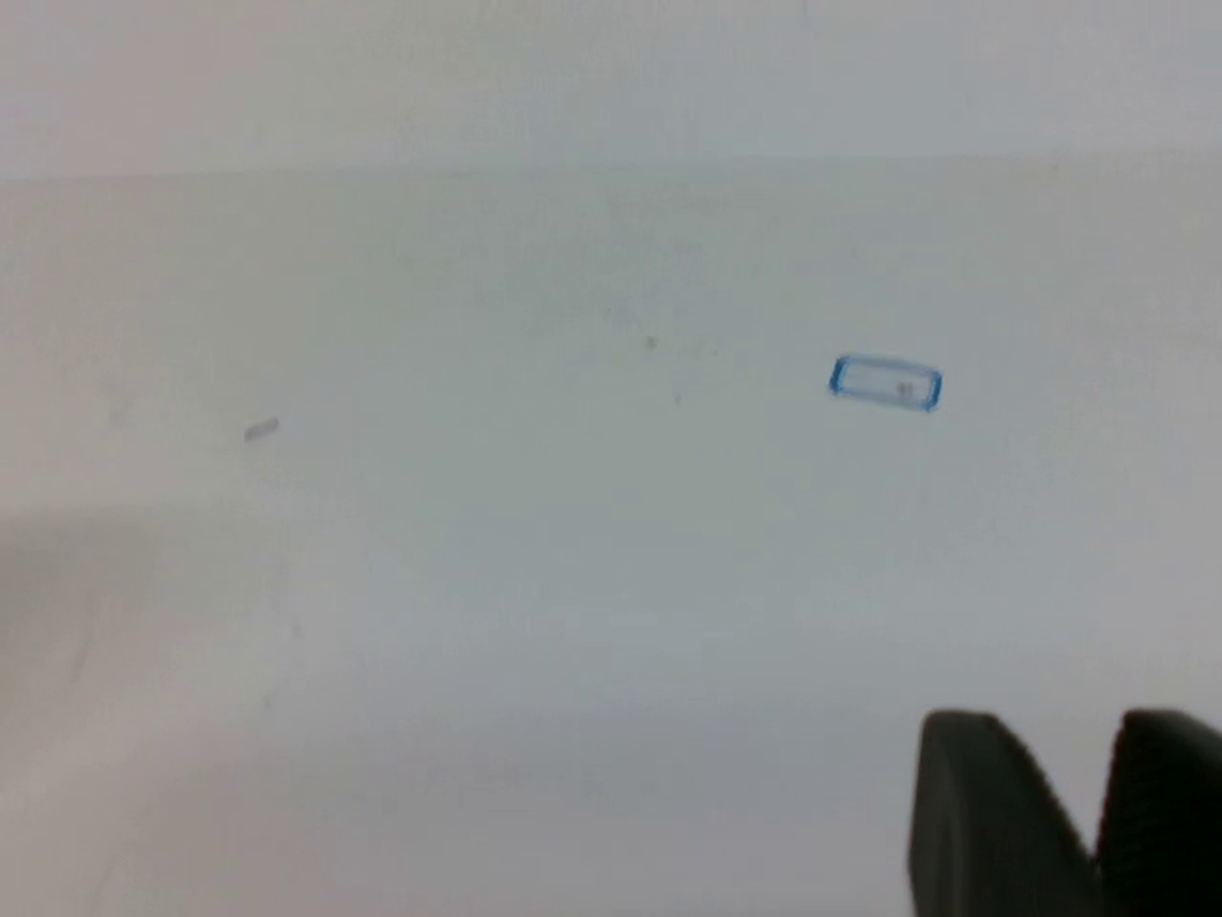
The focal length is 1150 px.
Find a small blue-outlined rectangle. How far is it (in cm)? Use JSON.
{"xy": [884, 381], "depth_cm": 43.0}
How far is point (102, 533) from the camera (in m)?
0.384
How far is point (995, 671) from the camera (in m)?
0.339
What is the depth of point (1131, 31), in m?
0.505
